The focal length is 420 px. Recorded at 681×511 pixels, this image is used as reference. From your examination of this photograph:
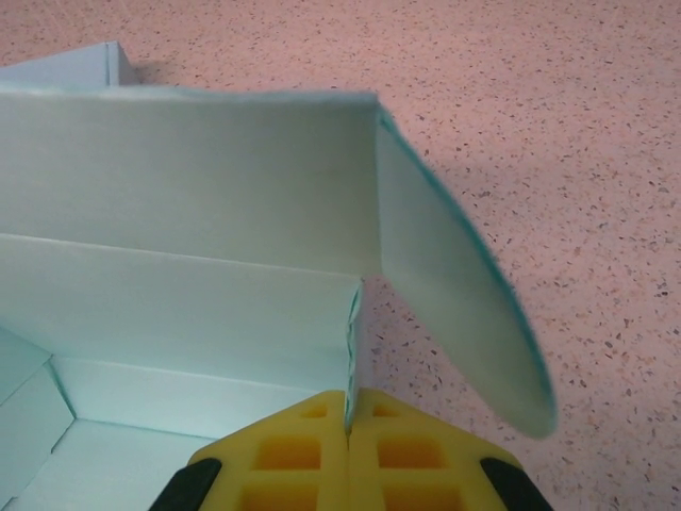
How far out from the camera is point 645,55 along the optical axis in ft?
0.97

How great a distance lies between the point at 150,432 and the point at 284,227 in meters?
0.16

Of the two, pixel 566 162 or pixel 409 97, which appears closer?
pixel 566 162

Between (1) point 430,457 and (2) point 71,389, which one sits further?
(2) point 71,389

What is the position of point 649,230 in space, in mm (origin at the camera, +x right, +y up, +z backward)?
(168, 16, -225)

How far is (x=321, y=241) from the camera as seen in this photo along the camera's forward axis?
8.4cm

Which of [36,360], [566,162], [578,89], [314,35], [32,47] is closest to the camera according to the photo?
[36,360]

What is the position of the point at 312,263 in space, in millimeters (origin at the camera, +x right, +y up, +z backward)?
(-7, -1, -92)

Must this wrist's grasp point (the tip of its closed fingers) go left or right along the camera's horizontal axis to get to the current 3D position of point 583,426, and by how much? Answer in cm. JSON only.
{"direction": "right", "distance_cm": 10.4}

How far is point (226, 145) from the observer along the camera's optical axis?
2.63 inches

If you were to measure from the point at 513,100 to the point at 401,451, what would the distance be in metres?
0.28

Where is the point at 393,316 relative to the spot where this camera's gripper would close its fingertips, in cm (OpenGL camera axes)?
(2.5, 0.6, -11.9)

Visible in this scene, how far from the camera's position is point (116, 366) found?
0.584 ft

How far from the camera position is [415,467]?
71 millimetres

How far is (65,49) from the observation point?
0.36 m

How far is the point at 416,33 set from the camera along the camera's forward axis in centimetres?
33.1

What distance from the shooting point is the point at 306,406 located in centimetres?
8.2

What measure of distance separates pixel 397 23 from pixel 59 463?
1.210ft

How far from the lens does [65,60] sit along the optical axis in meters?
0.27

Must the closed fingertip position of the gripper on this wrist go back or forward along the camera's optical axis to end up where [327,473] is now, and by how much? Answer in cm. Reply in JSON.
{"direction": "back", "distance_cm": 3.4}

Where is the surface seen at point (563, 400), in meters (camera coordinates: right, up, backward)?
(0.099, -0.063, -0.185)

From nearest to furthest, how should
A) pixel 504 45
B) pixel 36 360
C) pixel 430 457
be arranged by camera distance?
pixel 430 457
pixel 36 360
pixel 504 45

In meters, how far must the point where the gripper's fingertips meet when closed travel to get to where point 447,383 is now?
0.11

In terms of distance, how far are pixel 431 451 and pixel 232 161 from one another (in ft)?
0.19

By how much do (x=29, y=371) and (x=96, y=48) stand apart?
0.22 m

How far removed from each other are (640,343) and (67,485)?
0.27 metres

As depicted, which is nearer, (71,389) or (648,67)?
(71,389)
